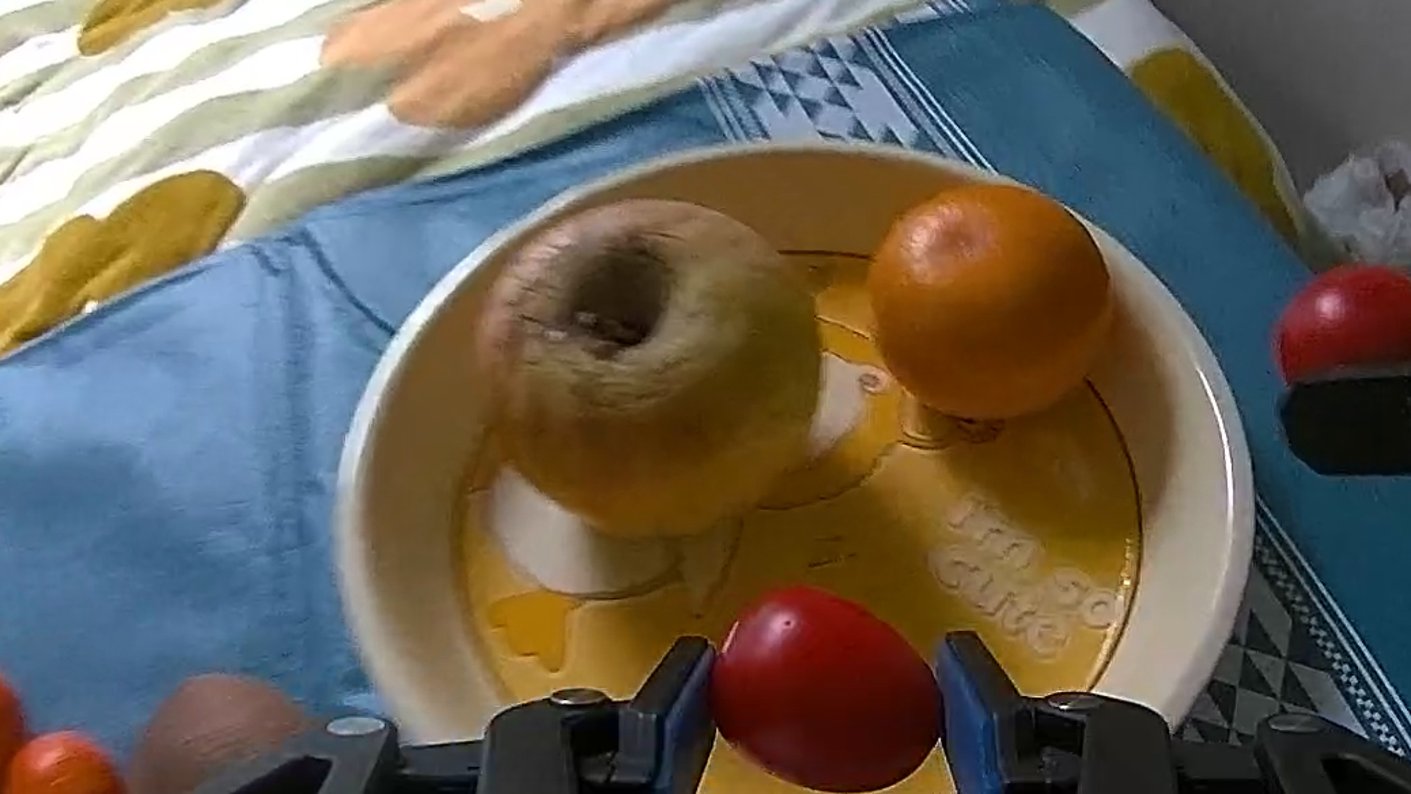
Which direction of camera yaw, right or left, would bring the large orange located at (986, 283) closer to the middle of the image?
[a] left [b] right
[b]
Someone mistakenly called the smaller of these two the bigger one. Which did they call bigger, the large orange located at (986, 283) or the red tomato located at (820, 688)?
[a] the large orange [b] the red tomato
[b]
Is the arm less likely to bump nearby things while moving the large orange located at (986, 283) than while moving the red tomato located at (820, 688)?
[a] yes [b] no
[b]
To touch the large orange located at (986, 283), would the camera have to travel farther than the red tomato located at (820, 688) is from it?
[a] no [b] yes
[b]
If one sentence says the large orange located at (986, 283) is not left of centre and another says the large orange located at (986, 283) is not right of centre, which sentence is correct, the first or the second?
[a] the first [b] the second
[a]
